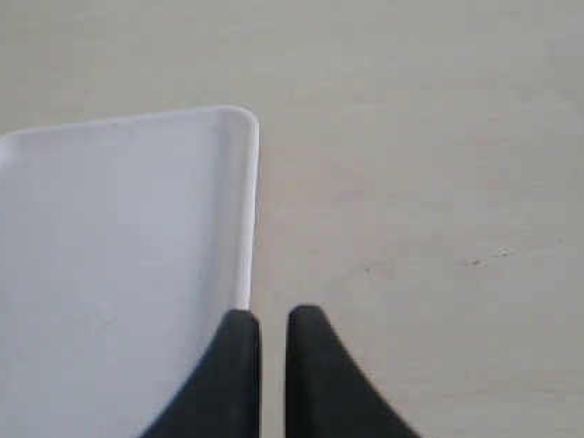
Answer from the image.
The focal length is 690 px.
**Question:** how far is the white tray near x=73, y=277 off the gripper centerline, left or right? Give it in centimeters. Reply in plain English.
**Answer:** The left/right displacement of the white tray near x=73, y=277 relative to the tool tip is 10.6 cm to the left.

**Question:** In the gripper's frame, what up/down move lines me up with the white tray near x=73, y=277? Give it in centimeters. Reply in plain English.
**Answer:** The TCP, moving up or down in gripper coordinates to center on the white tray near x=73, y=277, needs to go 11.4 cm down.

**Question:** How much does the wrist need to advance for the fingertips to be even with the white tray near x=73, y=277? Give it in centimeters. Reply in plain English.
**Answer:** Depth-wise, along the approach, the white tray near x=73, y=277 lies in front of the fingers by 23.5 cm.

